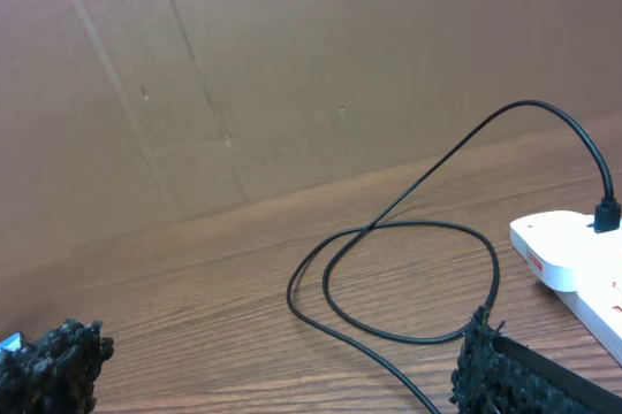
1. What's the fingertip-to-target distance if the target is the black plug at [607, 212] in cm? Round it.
about 28 cm
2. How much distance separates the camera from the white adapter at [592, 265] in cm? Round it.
about 26 cm
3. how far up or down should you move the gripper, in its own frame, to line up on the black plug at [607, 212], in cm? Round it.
4 cm down
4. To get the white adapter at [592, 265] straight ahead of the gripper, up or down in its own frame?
down
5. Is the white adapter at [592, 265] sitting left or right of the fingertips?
right
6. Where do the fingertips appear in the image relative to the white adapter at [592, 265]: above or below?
below
